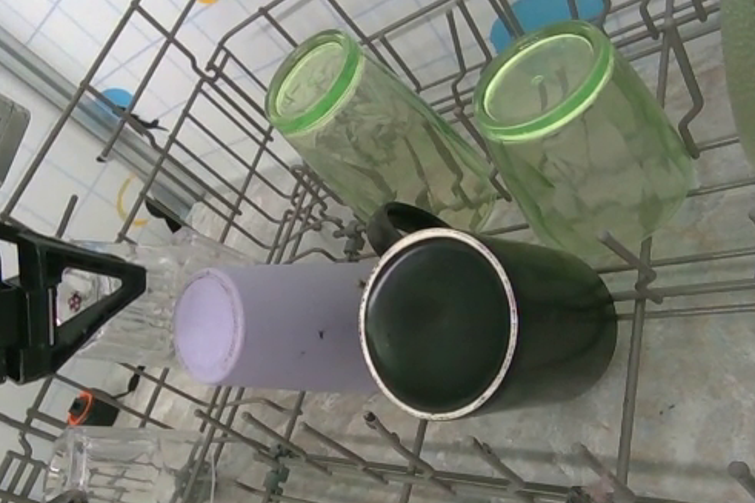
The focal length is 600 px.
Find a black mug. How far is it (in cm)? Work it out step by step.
Location: (478, 325)
Edges: (454, 419), (507, 241)
Size in the image = sqrt((507 - 454)^2 + (419 - 241)^2) = 186 px
True size: about 7.5 cm
Depth = focal length * true size / size in the image = 600 * 7.5 / 186 = 24.2 cm
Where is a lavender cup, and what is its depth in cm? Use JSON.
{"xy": [277, 333], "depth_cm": 30.5}
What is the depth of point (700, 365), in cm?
28.5
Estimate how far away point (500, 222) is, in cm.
38.4
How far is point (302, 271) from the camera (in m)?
0.336
